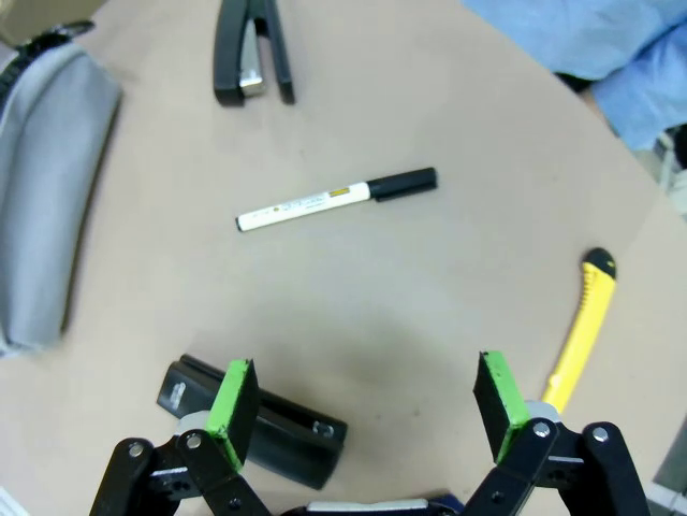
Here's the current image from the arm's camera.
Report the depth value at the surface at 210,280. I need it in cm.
Around 24.5 cm
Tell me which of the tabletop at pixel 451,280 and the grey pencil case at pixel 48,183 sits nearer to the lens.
The grey pencil case
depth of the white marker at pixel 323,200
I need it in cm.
Around 25.2 cm
